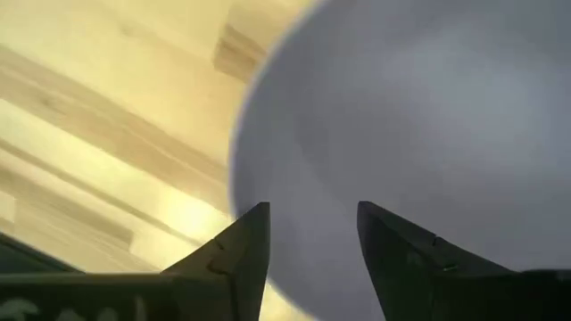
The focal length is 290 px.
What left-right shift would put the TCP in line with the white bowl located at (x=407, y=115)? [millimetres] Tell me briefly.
It comes to 52 mm to the right.
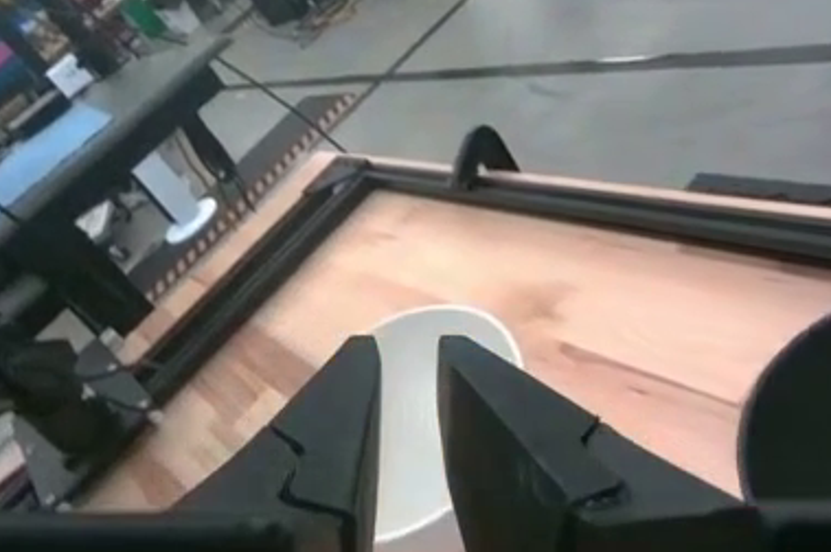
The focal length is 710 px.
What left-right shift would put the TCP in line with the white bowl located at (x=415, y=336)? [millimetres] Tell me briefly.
It comes to 36 mm to the right.
